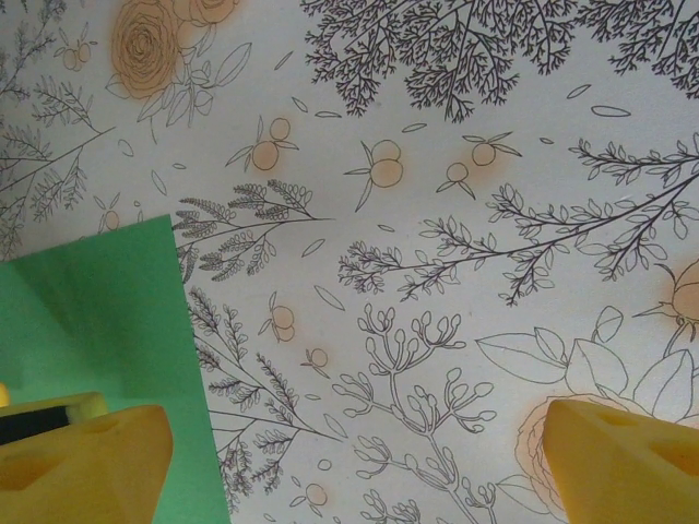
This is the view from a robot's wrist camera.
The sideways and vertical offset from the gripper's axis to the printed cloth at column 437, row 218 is 0.026 meters to the right and 0.028 meters up.
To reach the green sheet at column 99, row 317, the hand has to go left.
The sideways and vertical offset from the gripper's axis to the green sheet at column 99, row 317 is 0.123 meters to the left and 0.039 meters down.
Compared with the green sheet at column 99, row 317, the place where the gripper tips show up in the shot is lower.
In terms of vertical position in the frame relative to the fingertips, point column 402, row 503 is further down.
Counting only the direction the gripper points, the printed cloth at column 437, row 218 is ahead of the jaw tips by 0.056 meters.
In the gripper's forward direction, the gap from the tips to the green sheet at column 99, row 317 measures 0.106 meters.
